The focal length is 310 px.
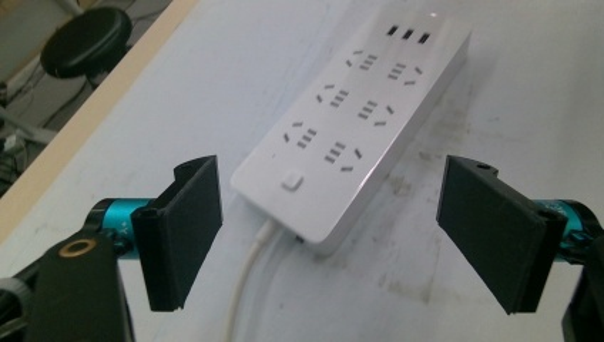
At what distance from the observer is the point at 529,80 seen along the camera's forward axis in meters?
0.238

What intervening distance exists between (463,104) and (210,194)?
0.724ft

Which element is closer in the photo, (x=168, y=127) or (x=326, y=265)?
(x=326, y=265)

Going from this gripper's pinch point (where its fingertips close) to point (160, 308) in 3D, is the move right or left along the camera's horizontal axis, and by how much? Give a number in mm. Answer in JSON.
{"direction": "left", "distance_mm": 45}

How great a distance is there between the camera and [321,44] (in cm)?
31.9

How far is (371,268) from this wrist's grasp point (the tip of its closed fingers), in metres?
0.107

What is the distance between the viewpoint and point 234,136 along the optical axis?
11.25 inches

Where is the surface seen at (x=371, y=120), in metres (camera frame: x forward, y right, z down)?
(0.220, 0.049, -0.036)

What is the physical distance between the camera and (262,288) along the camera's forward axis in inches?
8.23

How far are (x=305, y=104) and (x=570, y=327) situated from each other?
0.668 feet

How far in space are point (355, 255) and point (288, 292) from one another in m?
0.050

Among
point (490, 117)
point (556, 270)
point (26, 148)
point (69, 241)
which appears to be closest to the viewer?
point (69, 241)

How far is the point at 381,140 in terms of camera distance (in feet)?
0.690

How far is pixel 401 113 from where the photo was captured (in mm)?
217

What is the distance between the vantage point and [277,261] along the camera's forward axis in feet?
0.709

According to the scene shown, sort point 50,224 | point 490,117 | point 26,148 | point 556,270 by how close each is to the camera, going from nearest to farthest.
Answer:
point 556,270
point 490,117
point 50,224
point 26,148

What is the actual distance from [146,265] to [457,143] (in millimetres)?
220

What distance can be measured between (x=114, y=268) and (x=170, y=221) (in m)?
0.015

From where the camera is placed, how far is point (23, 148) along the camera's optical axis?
1.451 m

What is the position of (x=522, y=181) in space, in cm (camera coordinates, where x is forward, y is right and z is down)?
(20.2, 14.5, 0.7)

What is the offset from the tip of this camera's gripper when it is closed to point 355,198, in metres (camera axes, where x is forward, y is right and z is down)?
(0.082, 0.024, 0.010)

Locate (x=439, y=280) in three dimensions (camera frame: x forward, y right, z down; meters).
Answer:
(0.185, 0.083, 0.066)

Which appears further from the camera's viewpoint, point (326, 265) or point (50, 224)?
point (50, 224)

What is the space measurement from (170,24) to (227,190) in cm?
31.1

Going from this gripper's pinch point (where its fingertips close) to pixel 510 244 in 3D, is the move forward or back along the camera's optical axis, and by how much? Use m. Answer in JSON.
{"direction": "back", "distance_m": 0.038}

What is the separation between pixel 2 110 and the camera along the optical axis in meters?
1.352

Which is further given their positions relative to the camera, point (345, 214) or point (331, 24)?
point (331, 24)
